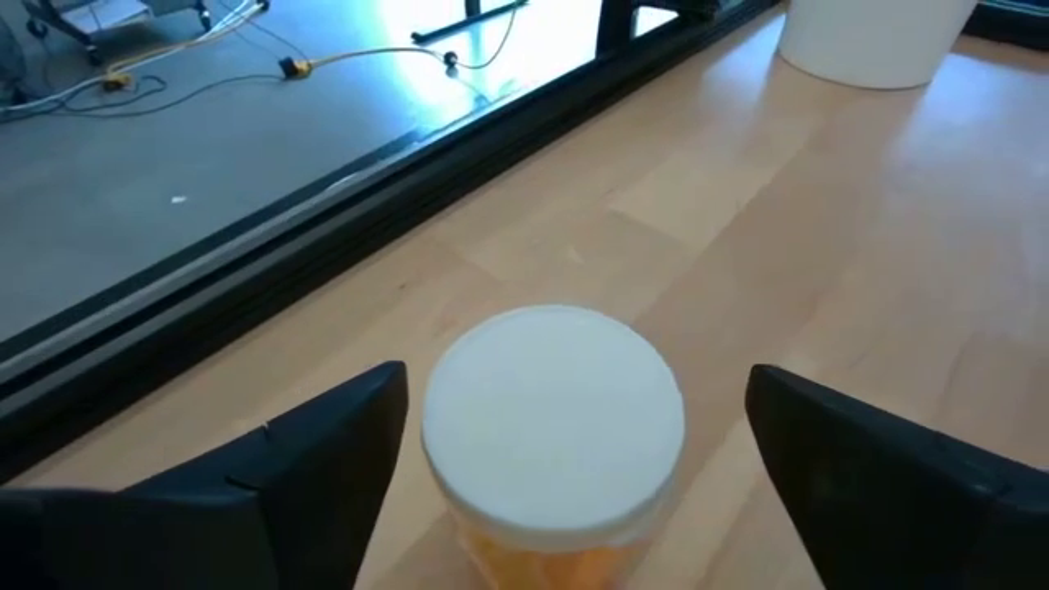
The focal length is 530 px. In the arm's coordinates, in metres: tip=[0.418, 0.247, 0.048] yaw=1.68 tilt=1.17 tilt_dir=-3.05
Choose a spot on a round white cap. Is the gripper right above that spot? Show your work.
Round white cap: at (556, 430)
Where the gripper would land: (578, 392)
Gap right in the picture ≈ -0.006 m
Gap up in the picture ≈ -0.016 m
Picture right, in the arm's axes = (cos(yaw), sin(yaw)) = (cos(1.68), sin(1.68)) = (-0.109, 0.994)
Picture up, in the arm's axes = (-sin(yaw), cos(yaw)) = (-0.994, -0.109)
Move = gap right × picture right + gap up × picture up = -0.006 × (-0.109, 0.994) + (-0.016) × (-0.994, -0.109) = (0.017, -0.004) m
Goal = tip + move = (0.418, 0.247) + (0.017, -0.004) = (0.435, 0.243) m
Distance to move = √(0.017² + (-0.004)²) = 0.017 m
Lined up (within 0.02 m)? 0.017 < 0.02, so yes
